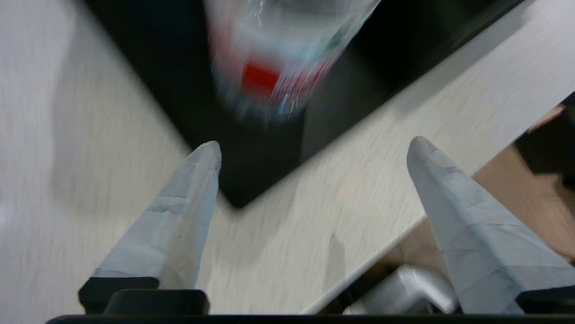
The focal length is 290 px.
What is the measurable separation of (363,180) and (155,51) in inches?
6.85

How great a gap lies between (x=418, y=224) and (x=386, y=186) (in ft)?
0.135

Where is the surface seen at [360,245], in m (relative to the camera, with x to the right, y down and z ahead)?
(0.056, 0.059, 0.216)

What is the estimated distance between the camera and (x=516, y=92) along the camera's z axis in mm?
277

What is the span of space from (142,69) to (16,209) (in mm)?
116

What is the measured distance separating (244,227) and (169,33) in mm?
142

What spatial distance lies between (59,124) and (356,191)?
0.684 ft

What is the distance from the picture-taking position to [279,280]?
20.2 centimetres

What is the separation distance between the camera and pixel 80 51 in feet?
0.626

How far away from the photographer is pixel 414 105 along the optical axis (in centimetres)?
25.1

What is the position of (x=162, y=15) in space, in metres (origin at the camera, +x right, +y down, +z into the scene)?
(-0.083, -0.102, 0.195)

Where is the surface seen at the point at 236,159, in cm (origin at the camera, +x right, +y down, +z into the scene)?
(-3.5, -0.5, 20.2)

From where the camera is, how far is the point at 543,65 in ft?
0.939

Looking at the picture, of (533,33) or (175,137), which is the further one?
(533,33)

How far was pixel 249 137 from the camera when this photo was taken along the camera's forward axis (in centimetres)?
20.5

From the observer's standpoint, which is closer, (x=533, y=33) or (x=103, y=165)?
(x=103, y=165)

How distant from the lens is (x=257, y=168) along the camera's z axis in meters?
0.205

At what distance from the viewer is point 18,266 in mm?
174

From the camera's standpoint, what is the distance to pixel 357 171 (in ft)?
0.730

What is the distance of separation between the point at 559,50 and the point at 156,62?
1.262 feet

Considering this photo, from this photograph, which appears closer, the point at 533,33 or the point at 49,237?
the point at 49,237
